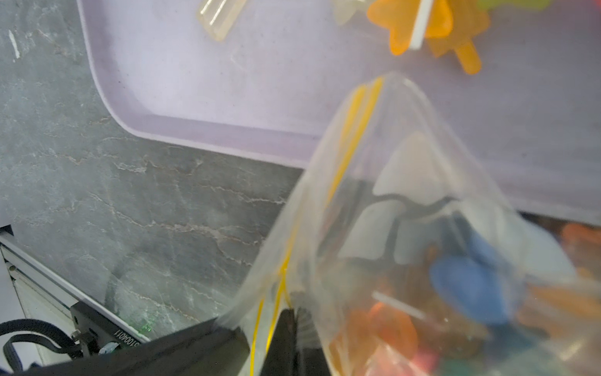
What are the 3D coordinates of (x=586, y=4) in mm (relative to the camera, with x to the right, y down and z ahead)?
(69, -42, 64)

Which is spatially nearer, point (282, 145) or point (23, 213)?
point (282, 145)

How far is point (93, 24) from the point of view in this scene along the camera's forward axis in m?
0.14

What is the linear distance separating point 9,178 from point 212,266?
0.29 m

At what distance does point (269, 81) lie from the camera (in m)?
0.11

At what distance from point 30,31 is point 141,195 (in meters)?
0.14

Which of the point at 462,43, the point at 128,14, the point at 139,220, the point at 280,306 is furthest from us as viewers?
the point at 139,220

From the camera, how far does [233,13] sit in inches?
4.07

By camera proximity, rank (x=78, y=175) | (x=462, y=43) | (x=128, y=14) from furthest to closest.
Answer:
(x=78, y=175) → (x=128, y=14) → (x=462, y=43)

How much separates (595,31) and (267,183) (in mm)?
111

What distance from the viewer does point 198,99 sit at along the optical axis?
0.12 metres

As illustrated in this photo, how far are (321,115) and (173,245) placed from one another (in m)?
0.13

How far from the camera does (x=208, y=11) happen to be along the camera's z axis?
0.11 metres

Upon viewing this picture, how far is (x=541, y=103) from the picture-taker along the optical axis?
2.89 inches

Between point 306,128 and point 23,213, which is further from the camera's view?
point 23,213

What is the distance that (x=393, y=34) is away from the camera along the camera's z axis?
7.5cm

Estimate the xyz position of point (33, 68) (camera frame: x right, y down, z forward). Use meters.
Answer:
(-0.203, -0.085, 0.187)

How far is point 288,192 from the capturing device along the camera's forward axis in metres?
0.12

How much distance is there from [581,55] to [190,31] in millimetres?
135

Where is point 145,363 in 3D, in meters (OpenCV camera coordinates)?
(-0.053, 0.055, 0.088)

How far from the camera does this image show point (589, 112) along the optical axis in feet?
0.23

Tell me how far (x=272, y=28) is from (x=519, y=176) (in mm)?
95

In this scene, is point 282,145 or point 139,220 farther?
point 139,220
